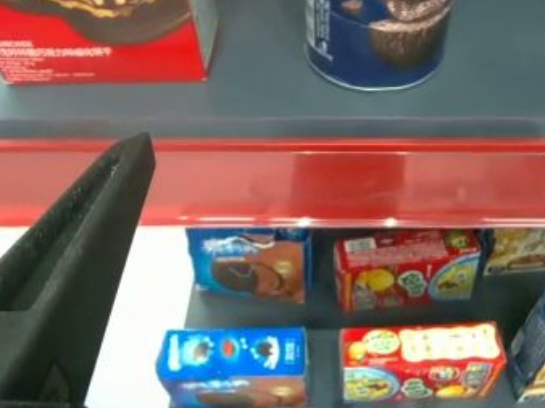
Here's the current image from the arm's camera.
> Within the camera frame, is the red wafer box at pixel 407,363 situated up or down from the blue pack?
down
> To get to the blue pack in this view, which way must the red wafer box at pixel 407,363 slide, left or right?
left
